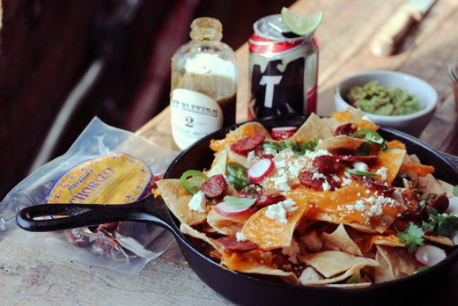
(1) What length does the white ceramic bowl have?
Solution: about 4.2 inches
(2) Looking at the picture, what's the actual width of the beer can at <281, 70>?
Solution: about 2.7 inches
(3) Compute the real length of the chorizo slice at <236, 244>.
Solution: about 1.3 inches
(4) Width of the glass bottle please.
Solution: about 2.5 inches
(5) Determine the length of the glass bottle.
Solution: about 4.9 inches
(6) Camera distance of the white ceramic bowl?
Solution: about 37.7 inches
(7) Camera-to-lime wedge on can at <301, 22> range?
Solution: about 33.8 inches
